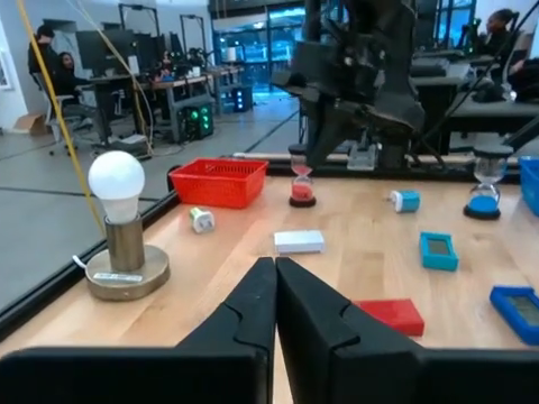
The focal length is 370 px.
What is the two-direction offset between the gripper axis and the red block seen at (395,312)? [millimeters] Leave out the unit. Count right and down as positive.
(132, 146)
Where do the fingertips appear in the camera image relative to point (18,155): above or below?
below
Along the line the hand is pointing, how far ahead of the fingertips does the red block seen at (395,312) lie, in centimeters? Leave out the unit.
17.8
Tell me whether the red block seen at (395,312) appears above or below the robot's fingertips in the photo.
below
